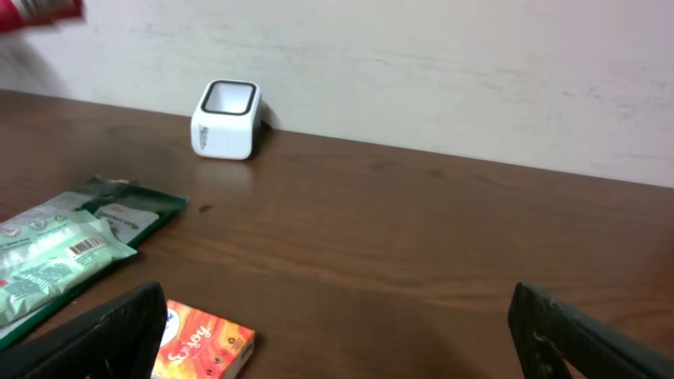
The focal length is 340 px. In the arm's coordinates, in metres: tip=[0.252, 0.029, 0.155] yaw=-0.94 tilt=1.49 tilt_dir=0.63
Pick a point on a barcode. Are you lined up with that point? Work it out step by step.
Barcode: at (92, 242)
Spot straight below the gripper: below the image
Error right in the image ≈ -0.204 m
Error up in the image ≈ 0.164 m
Image right, in the arm's axes = (cos(yaw), sin(yaw)) = (cos(-0.94), sin(-0.94)) = (0.590, -0.808)
Image up, in the arm's axes = (-sin(yaw), cos(yaw)) = (0.808, 0.590)
Move = error right · image right + error up · image up = -0.204 · (0.590, -0.808) + 0.164 · (0.808, 0.590) = (0.012, 0.262) m
Target = tip + move = (0.252, 0.029) + (0.012, 0.262) = (0.264, 0.291) m
Distance to move = √(0.012² + 0.262²) = 0.262 m
Lined up (within 0.02 m)? 0.262 ≥ 0.02, so no
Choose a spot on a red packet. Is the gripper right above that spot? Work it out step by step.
Red packet: at (206, 343)
Spot straight below the gripper: below the image
Error right in the image ≈ -0.076 m
Error up in the image ≈ 0.077 m
Image right, in the arm's axes = (cos(yaw), sin(yaw)) = (cos(-0.94), sin(-0.94)) = (0.590, -0.808)
Image up, in the arm's axes = (-sin(yaw), cos(yaw)) = (0.808, 0.590)
Move = error right · image right + error up · image up = -0.076 · (0.590, -0.808) + 0.077 · (0.808, 0.590) = (0.017, 0.107) m
Target = tip + move = (0.252, 0.029) + (0.017, 0.107) = (0.269, 0.136) m
Distance to move = √(0.017² + 0.107²) = 0.108 m
Lined up (within 0.02 m)? 0.108 ≥ 0.02, so no
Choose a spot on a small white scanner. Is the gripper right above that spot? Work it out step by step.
Small white scanner: at (225, 117)
Spot straight below the gripper: below the image
Error right in the image ≈ -0.152 m
Error up in the image ≈ 0.403 m
Image right, in the arm's axes = (cos(yaw), sin(yaw)) = (cos(-0.94), sin(-0.94)) = (0.590, -0.808)
Image up, in the arm's axes = (-sin(yaw), cos(yaw)) = (0.808, 0.590)
Move = error right · image right + error up · image up = -0.152 · (0.590, -0.808) + 0.403 · (0.808, 0.590) = (0.236, 0.361) m
Target = tip + move = (0.252, 0.029) + (0.236, 0.361) = (0.488, 0.390) m
Distance to move = √(0.236² + 0.361²) = 0.431 m
Lined up (within 0.02 m)? 0.431 ≥ 0.02, so no
